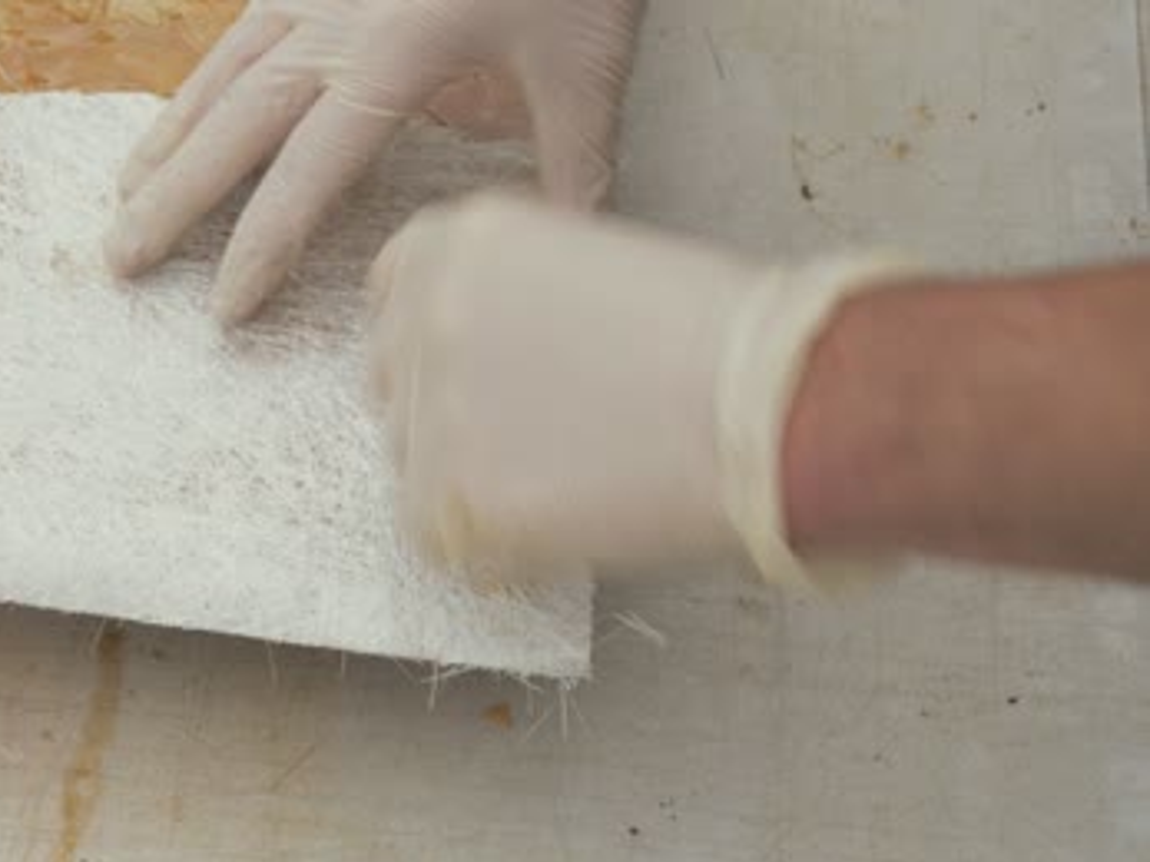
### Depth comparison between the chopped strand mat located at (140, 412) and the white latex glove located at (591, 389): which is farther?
the chopped strand mat

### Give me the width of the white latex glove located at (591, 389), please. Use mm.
95 millimeters

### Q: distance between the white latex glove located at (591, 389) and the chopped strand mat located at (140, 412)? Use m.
0.189 meters

